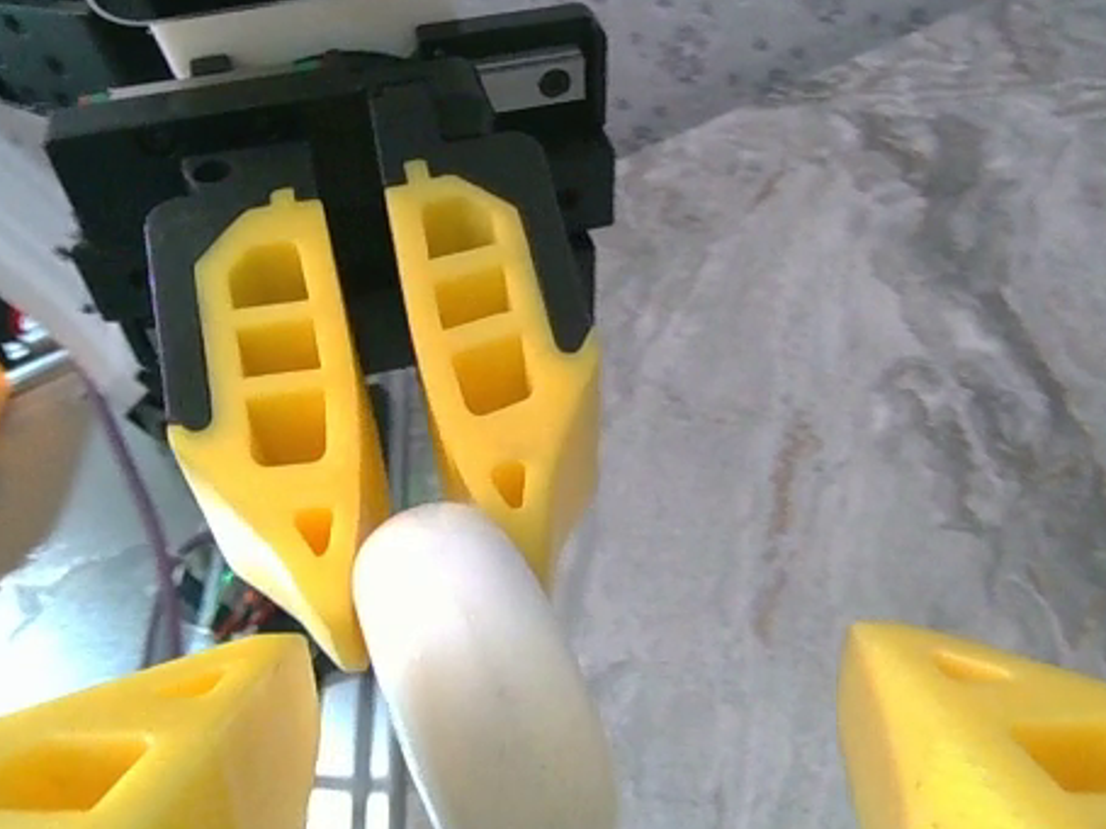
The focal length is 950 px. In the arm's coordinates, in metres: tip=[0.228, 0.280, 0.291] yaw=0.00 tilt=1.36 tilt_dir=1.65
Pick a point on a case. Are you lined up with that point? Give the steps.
Case: at (487, 703)
Going straight down, the gripper lands at: (613, 726)
Offset right in the image ≈ -0.011 m
Offset up in the image ≈ 0.000 m
Image right, in the arm's axes = (cos(yaw), sin(yaw)) = (cos(0.00), sin(0.00)) = (1.000, 0.000)
Image up, in the arm's axes = (-sin(yaw), cos(yaw)) = (0.000, 1.000)
Move = offset right × image right + offset up × image up = -0.011 × (1.000, 0.000) + 0.000 × (0.000, 1.000) = (-0.011, 0.000) m
New position = tip + move = (0.228, 0.280) + (-0.011, 0.000) = (0.217, 0.280) m
Distance to move = √((-0.011)² + 0.000²) = 0.011 m
Lined up (within 0.02 m)? 0.011 < 0.02, so yes
